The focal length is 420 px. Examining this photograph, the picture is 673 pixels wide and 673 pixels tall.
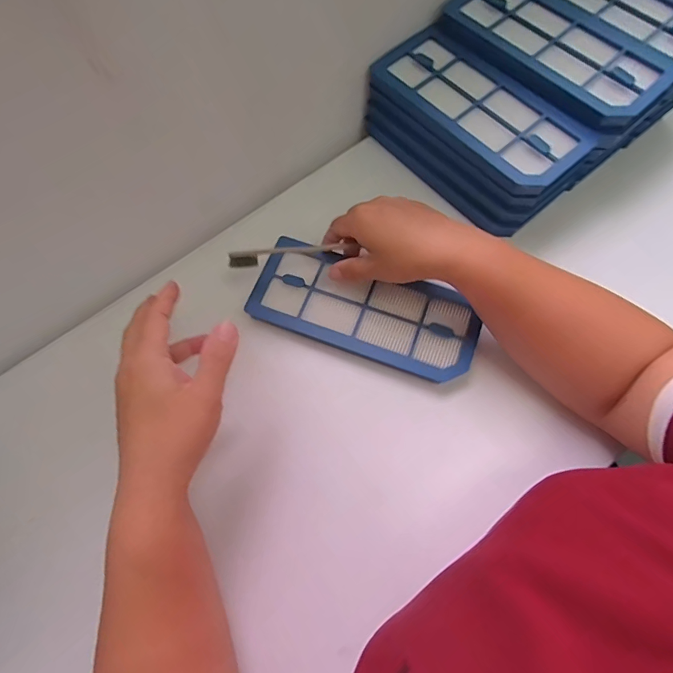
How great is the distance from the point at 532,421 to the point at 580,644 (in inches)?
7.74

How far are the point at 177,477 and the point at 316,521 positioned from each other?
0.165 meters

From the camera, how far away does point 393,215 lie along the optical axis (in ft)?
1.065

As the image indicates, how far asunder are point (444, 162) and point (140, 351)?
32.8 cm

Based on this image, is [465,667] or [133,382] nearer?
[465,667]

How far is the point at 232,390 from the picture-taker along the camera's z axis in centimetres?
37.6

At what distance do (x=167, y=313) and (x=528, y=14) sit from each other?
17.33 inches

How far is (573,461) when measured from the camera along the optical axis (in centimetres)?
35.4

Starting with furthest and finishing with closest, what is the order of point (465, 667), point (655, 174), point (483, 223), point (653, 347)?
point (655, 174) → point (483, 223) → point (653, 347) → point (465, 667)

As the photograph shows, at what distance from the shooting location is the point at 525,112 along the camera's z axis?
15.66 inches

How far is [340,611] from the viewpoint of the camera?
33.5 cm

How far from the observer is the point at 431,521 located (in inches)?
14.60

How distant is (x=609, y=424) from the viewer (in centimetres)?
32.8

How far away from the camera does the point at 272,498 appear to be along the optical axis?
365 mm

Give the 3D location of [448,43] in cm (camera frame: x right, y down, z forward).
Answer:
(11.1, -29.2, 41.9)

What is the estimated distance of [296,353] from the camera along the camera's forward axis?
390mm

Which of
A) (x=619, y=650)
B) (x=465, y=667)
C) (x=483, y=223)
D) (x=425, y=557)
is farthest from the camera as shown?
(x=483, y=223)

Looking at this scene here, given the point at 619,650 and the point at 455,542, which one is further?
the point at 455,542

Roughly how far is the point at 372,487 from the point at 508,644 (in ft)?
0.596

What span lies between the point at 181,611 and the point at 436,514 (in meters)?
0.221

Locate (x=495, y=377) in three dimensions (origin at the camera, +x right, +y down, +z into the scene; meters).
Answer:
(0.142, 0.037, 0.377)

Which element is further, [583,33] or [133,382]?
[583,33]

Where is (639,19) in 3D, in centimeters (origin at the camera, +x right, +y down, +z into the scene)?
(28.8, -30.2, 40.0)
